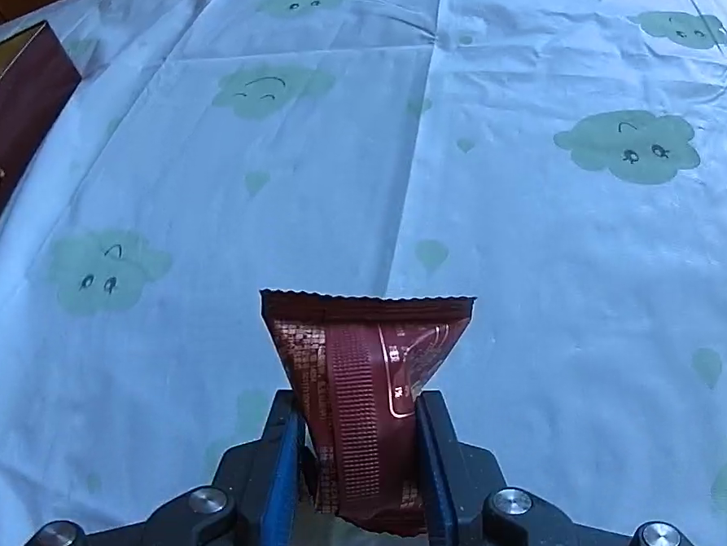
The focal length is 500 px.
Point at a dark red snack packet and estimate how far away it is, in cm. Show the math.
Location: (357, 358)
Edge pixels: (359, 526), (367, 298)
Span in the image = sqrt((367 - 359)^2 + (526 - 298)^2) = 228 px
Actual span: about 5.3 cm
Depth = focal length * actual span / span in the image = 500 * 5.3 / 228 = 11.6 cm
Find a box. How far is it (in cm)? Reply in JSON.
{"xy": [14, 89], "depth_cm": 23.8}
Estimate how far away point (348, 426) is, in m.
0.105
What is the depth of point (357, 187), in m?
0.195
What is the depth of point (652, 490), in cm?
11.2
